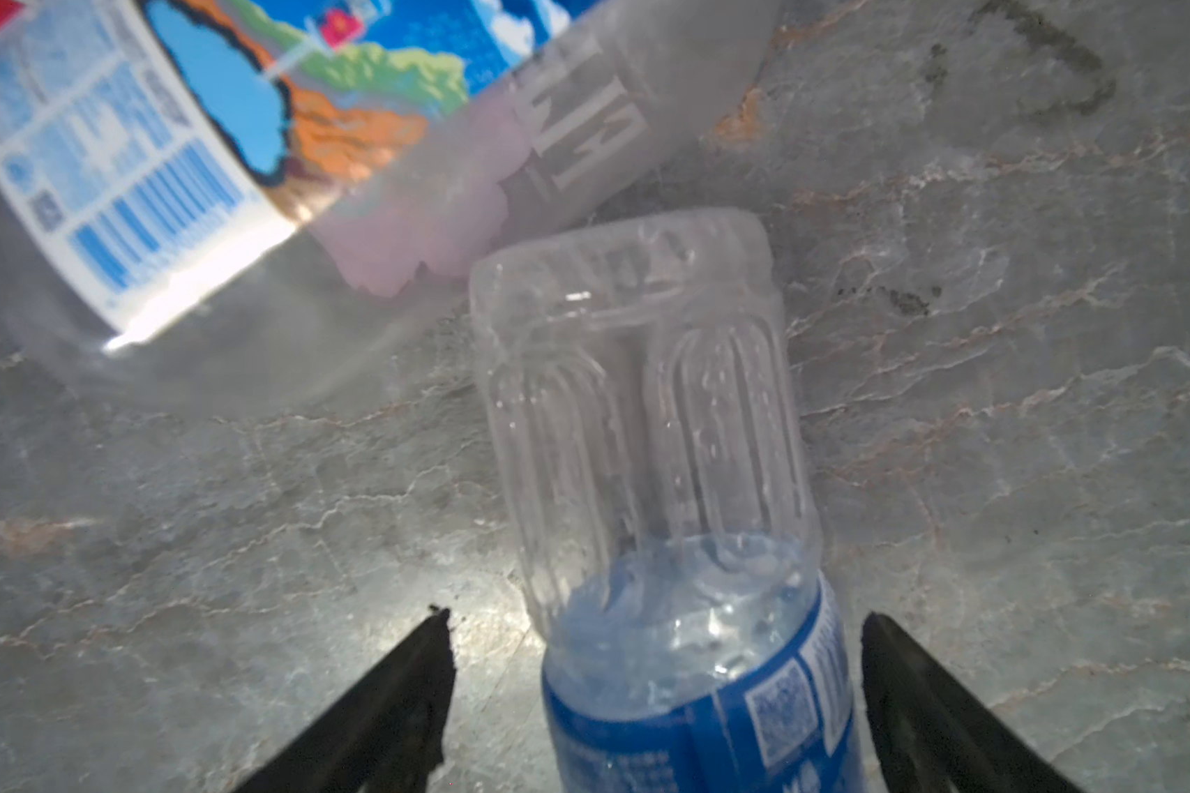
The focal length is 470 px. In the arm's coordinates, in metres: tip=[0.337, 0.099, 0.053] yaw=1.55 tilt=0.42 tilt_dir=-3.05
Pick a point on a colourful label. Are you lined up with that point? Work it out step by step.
Colourful label: at (268, 116)
Going straight down, the gripper lands at: (650, 641)
Offset right in the image ≈ -0.049 m
Offset up in the image ≈ 0.085 m
Image right, in the arm's axes = (cos(yaw), sin(yaw)) = (cos(1.55), sin(1.55)) = (0.021, 1.000)
Image up, in the arm's axes = (-sin(yaw), cos(yaw)) = (-1.000, 0.021)
Move = offset right · image right + offset up · image up = -0.049 · (0.021, 1.000) + 0.085 · (-1.000, 0.021) = (-0.086, -0.047) m
Target = tip + move = (0.337, 0.099) + (-0.086, -0.047) = (0.251, 0.052) m
Length of the move = √((-0.086)² + (-0.047)²) = 0.098 m
Lined up (within 0.02 m)? 0.098 ≥ 0.02, so no
